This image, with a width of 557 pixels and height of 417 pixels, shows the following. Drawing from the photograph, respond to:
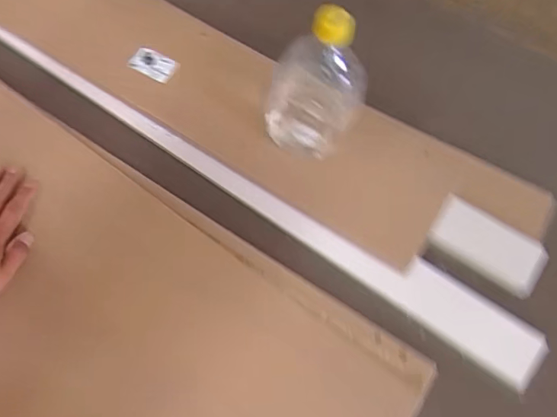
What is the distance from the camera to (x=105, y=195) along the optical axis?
1.845 feet

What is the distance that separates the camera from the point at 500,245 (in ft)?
1.834

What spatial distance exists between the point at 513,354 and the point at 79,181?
1.816ft

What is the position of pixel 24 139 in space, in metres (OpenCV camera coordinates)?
(-0.334, -0.091, 0.568)

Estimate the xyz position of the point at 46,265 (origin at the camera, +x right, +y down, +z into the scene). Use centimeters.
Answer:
(-28.3, 7.0, 52.5)

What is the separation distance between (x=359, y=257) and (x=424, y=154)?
0.513ft

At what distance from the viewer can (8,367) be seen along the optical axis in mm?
470

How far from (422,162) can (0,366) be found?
0.549 metres

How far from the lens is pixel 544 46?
159.6 centimetres

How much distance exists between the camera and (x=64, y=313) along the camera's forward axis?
0.507 m

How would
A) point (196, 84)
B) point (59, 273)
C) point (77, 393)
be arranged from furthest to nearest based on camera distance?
point (196, 84), point (59, 273), point (77, 393)

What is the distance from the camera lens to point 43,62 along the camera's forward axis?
2.094 ft

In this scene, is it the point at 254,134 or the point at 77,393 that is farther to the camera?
the point at 254,134

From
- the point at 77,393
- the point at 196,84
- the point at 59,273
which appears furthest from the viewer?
the point at 196,84

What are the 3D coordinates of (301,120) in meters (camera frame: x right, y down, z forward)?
(0.025, -0.101, 0.531)

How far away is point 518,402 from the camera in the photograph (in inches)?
20.43

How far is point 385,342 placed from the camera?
0.531 meters

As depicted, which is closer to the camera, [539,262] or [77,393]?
[77,393]

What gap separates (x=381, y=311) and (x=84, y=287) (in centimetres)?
35.5

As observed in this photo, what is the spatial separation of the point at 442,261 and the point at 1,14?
696 millimetres

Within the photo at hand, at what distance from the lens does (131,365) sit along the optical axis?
1.628 feet

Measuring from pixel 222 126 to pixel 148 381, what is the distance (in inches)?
12.87
